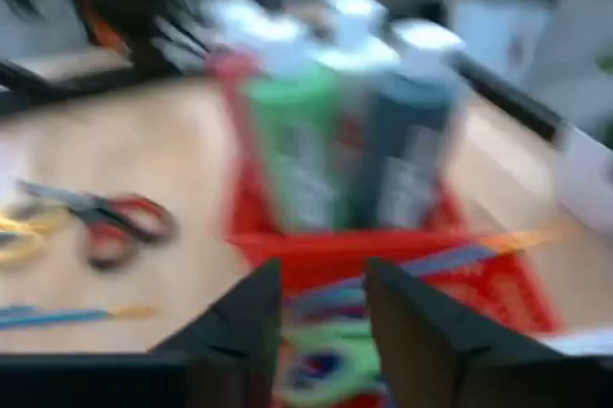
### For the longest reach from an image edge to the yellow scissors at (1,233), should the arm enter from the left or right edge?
right

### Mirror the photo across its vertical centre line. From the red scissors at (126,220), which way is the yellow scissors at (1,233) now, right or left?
right

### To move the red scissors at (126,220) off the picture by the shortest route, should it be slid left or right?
left

